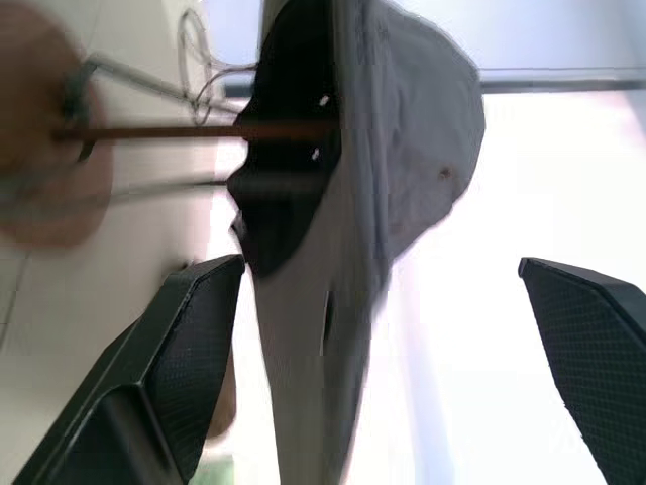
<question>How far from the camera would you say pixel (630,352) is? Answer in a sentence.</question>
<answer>Pixel (630,352) sits 6.6cm from the camera.</answer>
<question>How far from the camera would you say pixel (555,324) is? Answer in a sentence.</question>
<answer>Pixel (555,324) sits 8.9cm from the camera.</answer>
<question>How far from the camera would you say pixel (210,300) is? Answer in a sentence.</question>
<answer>Pixel (210,300) sits 8.0cm from the camera.</answer>
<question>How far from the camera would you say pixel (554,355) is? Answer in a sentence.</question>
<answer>Pixel (554,355) sits 8.9cm from the camera.</answer>
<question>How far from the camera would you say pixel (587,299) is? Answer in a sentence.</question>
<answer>Pixel (587,299) sits 7.7cm from the camera.</answer>
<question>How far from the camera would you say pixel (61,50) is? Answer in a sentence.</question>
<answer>Pixel (61,50) sits 27.2cm from the camera.</answer>
